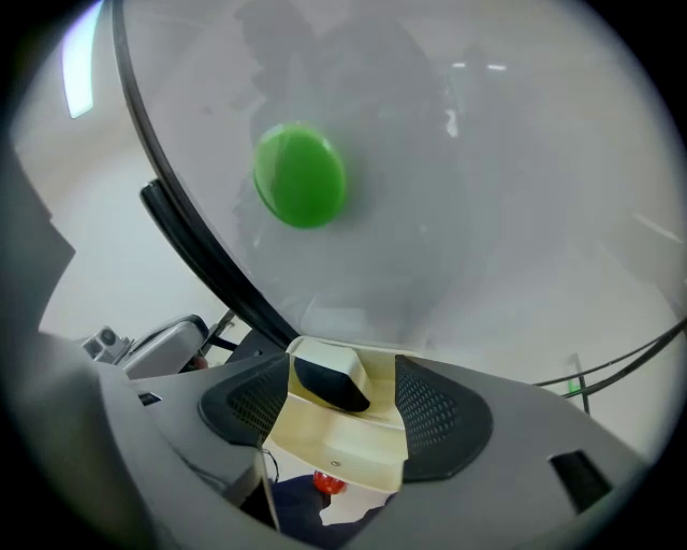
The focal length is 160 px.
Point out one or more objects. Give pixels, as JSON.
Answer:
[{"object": "eraser", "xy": [330, 385]}, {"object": "cream whiteboard box", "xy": [342, 448]}, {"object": "green round magnet", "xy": [302, 175]}]

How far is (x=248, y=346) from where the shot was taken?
0.832m

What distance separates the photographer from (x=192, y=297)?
1.674 meters
